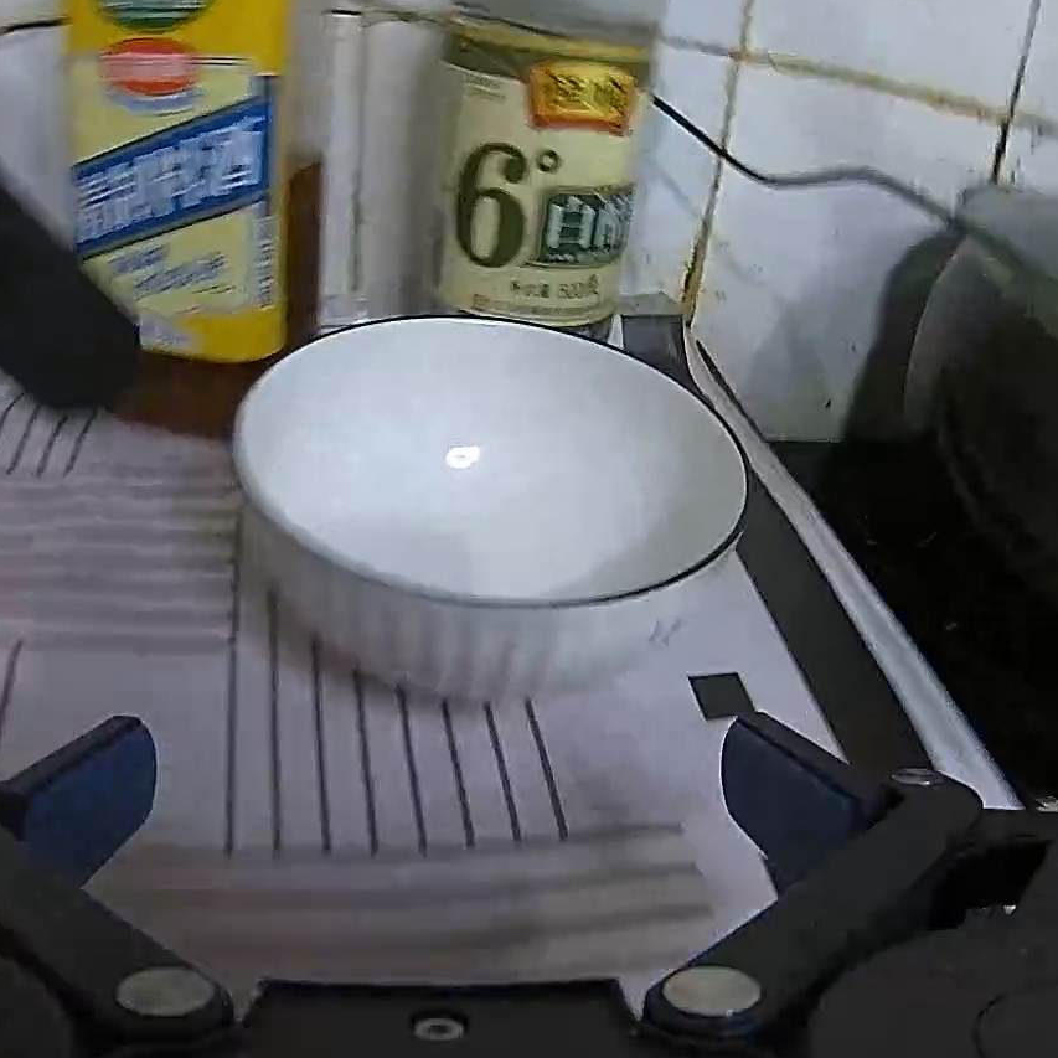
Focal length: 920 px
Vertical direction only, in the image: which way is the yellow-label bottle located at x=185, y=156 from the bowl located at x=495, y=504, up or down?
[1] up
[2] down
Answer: 1
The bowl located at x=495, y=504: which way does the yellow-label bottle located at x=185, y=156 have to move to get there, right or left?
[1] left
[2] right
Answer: 2
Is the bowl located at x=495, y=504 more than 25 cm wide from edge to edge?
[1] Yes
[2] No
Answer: 2
